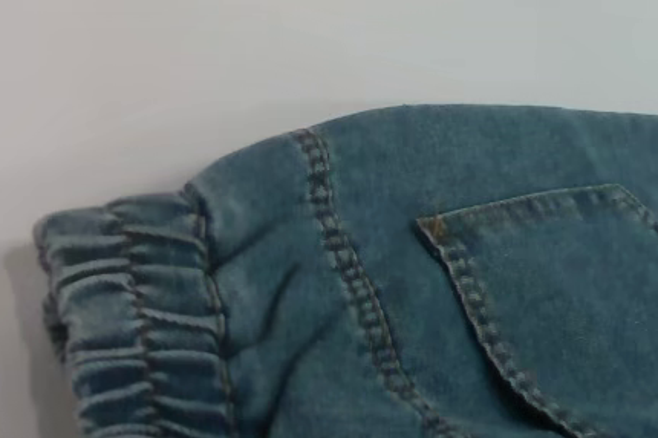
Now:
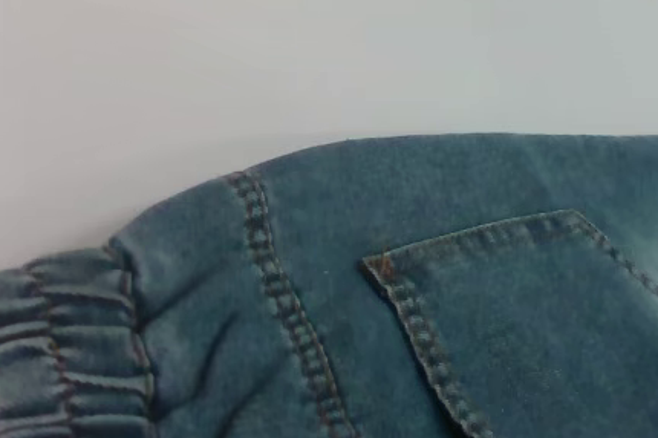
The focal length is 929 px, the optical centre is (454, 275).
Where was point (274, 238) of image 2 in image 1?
[334, 194]
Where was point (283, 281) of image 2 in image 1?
[342, 236]
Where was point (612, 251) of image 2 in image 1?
[656, 227]
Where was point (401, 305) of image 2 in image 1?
[453, 265]
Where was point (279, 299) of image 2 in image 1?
[338, 253]
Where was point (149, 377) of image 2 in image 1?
[220, 317]
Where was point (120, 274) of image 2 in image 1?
[195, 219]
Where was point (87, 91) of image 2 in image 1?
[157, 50]
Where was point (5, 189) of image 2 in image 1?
[80, 138]
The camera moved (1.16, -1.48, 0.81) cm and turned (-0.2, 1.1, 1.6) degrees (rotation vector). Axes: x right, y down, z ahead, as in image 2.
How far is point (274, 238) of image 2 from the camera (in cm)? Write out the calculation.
Match in image 1: (334, 194)
Lens distortion: small
Without the rotation = (334, 194) rotated by (0.2, -1.1, -1.6) degrees = (314, 194)
Disparity in y = 194 − 238 = -44 px
Pixels from centre = 194 − 275 = -81 px
Depth = (focal length × move down − pixels from centre × move ahead) / disparity = (929 × (-1.48) − (-81) × 0.81) / (-44) = (-1374.92 − (-65.61)) / (-44) = -1309.31 / (-44) = 29.8 cm
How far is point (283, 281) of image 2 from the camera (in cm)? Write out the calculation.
Match in image 1: (342, 236)
Lens distortion: small
Without the rotation = (342, 236) rotated by (0.2, -1.1, -1.6) degrees = (323, 236)
Disparity in y = 236 − 281 = -45 px
Pixels from centre = 236 − 275 = -39 px
Depth = (focal length × move down − pixels from centre × move ahead) / disparity = (929 × (-1.48) − (-39) × 0.81) / (-45) = (-1374.92 − (-31.59)) / (-45) = -1343.33 / (-45) = 29.9 cm
